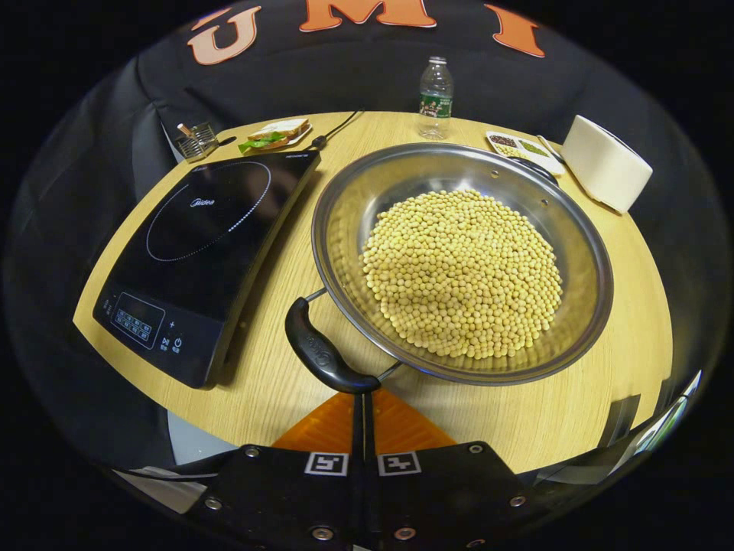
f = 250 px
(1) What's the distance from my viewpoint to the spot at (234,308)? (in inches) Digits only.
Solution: 6.9
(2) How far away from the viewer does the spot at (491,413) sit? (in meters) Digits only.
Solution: 0.151
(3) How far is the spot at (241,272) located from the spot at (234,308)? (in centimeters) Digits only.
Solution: 3.9
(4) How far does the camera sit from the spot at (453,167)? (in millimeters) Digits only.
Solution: 253
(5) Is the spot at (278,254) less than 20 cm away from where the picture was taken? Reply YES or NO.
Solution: NO
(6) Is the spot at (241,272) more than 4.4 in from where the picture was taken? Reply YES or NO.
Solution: YES
